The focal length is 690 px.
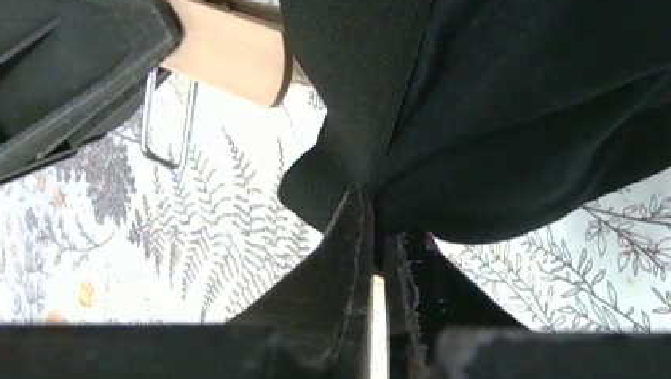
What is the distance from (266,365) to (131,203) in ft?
1.25

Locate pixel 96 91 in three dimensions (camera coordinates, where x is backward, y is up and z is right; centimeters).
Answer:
(-18.6, 2.6, -6.3)

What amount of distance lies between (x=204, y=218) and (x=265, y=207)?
0.158 ft

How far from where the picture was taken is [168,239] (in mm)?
373

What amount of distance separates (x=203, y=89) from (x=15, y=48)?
155 millimetres

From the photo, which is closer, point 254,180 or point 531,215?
point 531,215

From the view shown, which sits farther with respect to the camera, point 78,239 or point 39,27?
point 78,239

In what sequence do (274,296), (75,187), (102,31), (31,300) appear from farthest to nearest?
(31,300) → (75,187) → (102,31) → (274,296)

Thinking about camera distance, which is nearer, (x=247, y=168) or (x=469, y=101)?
(x=469, y=101)

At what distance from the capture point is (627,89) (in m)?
0.15

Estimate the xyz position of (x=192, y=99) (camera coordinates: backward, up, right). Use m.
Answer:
(-0.347, 0.045, -0.071)

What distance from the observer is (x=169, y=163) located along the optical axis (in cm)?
36.8

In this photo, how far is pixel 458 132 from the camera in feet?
0.46

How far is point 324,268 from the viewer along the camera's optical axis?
101 mm

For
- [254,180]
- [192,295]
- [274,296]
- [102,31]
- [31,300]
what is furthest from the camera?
[31,300]

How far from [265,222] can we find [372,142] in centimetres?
17.8

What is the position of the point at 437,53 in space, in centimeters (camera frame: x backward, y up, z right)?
(-14.1, 2.8, 2.1)

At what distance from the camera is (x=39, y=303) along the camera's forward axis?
499 millimetres

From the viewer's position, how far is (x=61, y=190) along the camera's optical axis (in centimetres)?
46.5

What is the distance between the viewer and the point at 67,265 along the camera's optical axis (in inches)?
18.25

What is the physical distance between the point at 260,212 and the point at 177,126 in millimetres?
78

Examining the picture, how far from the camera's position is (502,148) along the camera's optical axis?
14.4 centimetres
